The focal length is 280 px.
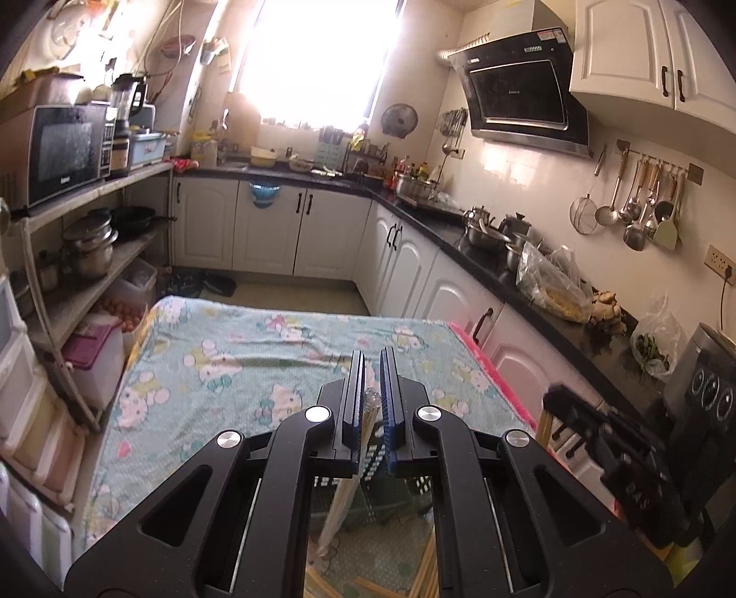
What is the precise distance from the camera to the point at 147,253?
1.332 metres

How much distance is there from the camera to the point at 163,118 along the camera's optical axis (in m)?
1.204

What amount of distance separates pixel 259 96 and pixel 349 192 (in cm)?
113.4

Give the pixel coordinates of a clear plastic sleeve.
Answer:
(368, 423)

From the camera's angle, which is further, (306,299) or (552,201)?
(306,299)

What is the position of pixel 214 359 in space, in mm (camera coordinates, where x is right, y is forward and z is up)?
(-283, 462, -121)

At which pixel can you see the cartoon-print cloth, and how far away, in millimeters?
[221,350], 487 millimeters

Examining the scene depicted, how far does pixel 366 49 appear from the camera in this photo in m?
1.676

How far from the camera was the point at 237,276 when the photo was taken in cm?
172.7

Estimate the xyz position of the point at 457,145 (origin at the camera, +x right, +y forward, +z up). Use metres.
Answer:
(0.654, 1.780, 1.070)

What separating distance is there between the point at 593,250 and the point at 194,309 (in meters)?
1.375

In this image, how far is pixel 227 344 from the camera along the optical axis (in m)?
0.505

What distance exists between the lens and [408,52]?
5.547 feet

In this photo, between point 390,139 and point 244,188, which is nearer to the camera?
point 244,188

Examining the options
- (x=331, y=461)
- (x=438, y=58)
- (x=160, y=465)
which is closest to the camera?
(x=331, y=461)

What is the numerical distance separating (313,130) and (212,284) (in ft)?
4.392

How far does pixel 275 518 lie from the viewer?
0.134 feet

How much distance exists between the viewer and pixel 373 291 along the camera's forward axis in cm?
164.3

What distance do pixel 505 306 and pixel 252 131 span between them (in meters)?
1.993
